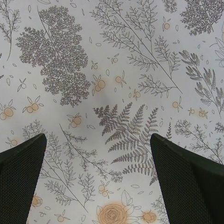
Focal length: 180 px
Estimate how far the floral cloth near (99, 93) sits to the left or right of the gripper tips. Use metres. 0.001 to the right
